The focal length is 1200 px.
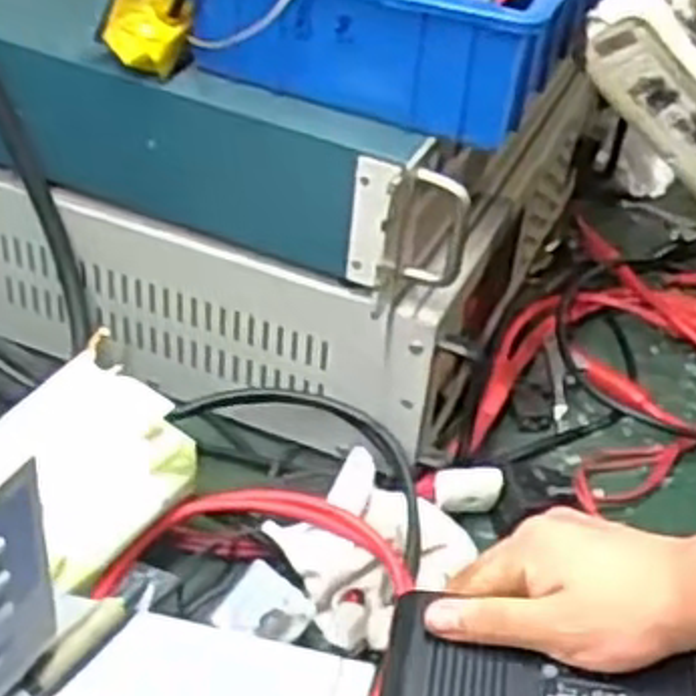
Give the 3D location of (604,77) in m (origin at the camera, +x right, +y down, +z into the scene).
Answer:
(0.159, -0.168, 0.742)

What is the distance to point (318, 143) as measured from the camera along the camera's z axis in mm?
679

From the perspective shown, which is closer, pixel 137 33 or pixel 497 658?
pixel 497 658

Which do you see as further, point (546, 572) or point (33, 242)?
point (33, 242)

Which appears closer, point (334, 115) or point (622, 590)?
point (622, 590)

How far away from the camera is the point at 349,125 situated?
68.3 cm

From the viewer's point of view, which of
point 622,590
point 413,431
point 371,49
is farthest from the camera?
point 413,431

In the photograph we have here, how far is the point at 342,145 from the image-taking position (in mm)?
673

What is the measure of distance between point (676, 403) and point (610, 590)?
0.39m

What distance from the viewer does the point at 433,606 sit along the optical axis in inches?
21.95

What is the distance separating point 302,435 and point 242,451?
4.4cm

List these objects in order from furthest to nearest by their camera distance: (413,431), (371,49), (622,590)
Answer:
(413,431) → (371,49) → (622,590)

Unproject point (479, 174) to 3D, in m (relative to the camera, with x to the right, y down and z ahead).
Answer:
(0.090, -0.119, 0.818)

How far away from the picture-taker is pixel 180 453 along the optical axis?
0.66 metres

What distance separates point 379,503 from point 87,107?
302 mm

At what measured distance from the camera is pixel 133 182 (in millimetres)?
769

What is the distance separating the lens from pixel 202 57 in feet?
2.33

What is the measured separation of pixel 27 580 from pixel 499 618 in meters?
0.26

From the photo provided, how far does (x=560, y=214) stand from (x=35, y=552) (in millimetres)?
741

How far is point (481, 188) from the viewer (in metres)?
0.83

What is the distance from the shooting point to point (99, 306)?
0.82 meters

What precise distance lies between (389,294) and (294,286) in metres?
0.07

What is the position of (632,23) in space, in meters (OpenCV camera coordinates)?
(0.167, -0.190, 0.700)
